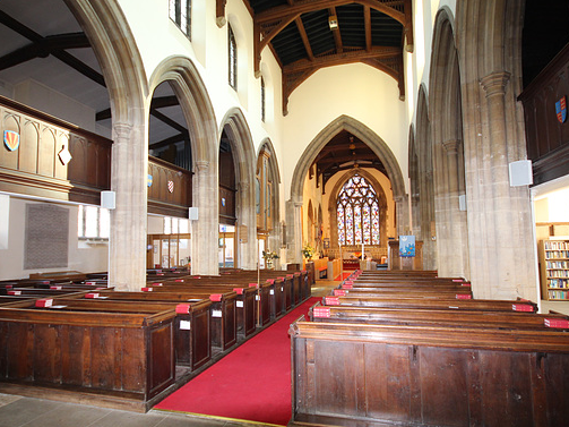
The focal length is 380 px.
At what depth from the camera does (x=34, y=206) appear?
9706mm

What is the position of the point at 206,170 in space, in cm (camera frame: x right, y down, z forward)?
(-194, -106, 938)

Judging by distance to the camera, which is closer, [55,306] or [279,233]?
[55,306]

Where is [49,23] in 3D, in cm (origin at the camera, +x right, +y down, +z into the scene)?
(-484, -391, 772)

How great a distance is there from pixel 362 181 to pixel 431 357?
25.3 meters

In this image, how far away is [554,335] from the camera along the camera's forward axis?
8.25 ft

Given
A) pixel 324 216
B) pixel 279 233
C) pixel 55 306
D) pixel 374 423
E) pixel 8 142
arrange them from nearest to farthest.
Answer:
1. pixel 374 423
2. pixel 55 306
3. pixel 8 142
4. pixel 279 233
5. pixel 324 216

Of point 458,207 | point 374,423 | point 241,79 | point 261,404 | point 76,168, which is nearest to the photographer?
point 374,423

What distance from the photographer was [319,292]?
12257 mm

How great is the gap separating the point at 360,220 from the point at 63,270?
1986 cm

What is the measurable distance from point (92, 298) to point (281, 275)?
179 inches

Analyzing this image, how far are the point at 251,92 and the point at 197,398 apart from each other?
10.6m

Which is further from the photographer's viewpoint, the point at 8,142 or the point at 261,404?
the point at 8,142

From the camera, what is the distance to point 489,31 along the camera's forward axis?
512cm

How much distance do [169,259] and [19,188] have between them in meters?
10.0

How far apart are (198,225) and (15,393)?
5979 mm

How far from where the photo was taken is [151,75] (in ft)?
22.8

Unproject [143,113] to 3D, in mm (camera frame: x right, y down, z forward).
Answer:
(-2443, -1714, 6519)

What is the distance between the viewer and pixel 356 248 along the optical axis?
26.3 metres

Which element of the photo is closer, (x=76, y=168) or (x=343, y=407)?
(x=343, y=407)

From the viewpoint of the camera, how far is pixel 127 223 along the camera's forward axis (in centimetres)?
624

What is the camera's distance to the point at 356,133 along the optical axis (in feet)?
51.0

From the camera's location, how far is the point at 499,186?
494 cm
